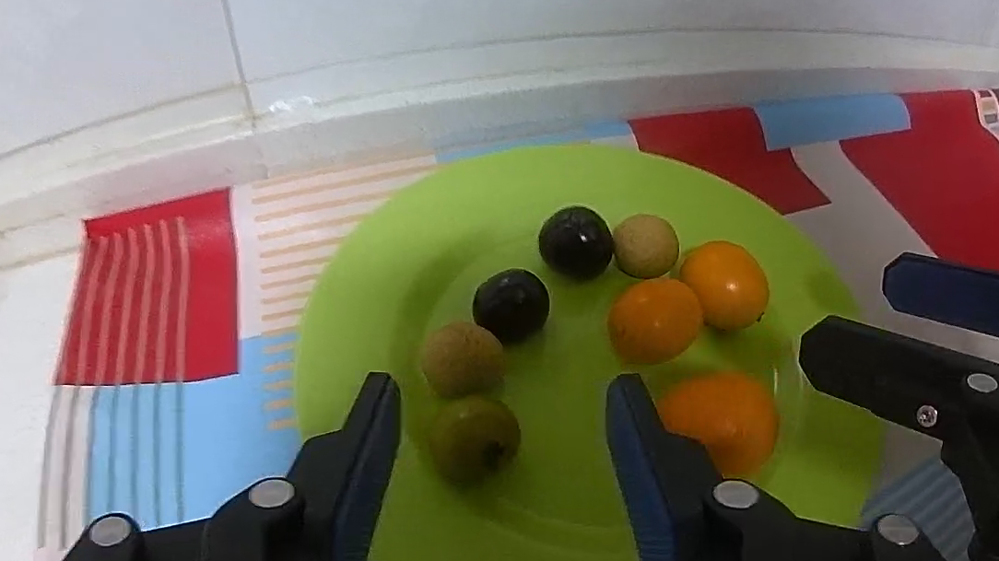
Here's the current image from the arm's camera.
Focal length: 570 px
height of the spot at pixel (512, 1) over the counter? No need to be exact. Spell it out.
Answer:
Three inches
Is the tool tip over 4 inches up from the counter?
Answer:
No
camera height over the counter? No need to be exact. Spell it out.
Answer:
Seven inches
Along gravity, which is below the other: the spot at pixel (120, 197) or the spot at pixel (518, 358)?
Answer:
The spot at pixel (518, 358)
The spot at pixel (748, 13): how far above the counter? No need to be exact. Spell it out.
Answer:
Three inches
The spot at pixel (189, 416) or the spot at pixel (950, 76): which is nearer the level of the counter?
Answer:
The spot at pixel (189, 416)
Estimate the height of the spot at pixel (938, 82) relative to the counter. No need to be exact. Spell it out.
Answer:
One inch
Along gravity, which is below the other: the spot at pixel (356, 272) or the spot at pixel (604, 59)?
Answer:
The spot at pixel (356, 272)
